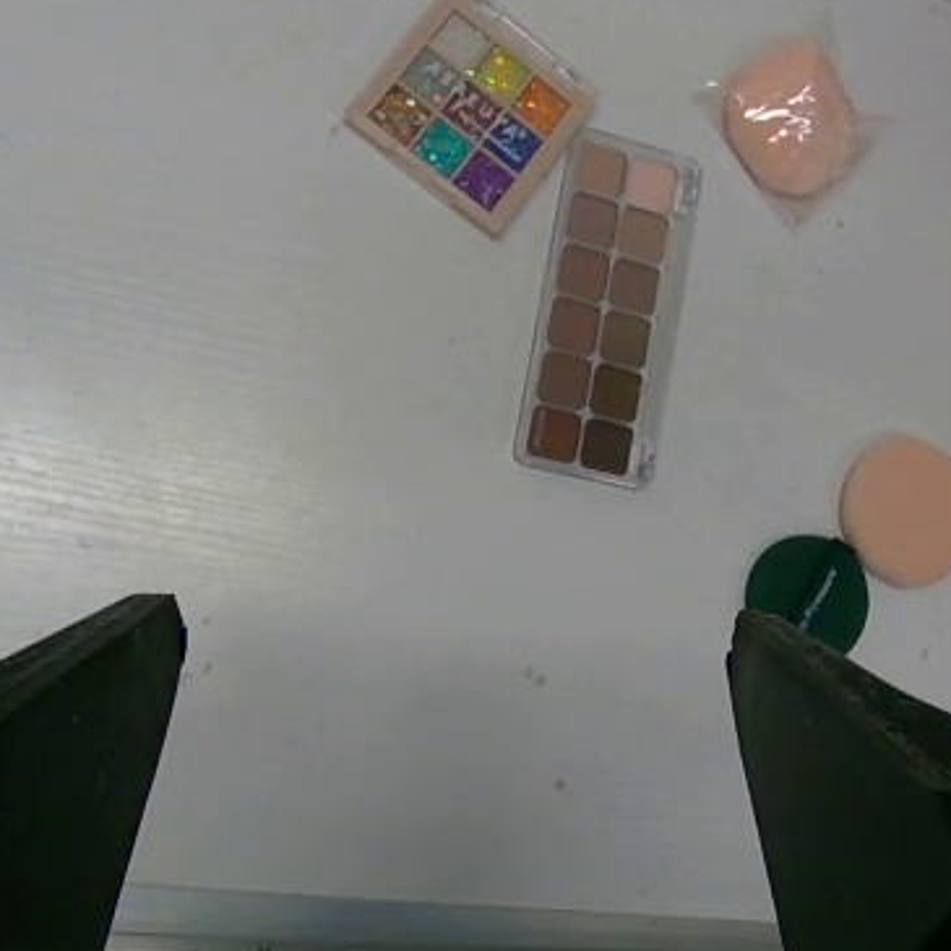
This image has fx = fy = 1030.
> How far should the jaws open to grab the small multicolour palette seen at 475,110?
70 mm.
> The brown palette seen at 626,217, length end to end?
131 mm.
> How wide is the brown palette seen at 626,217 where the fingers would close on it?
51 mm.
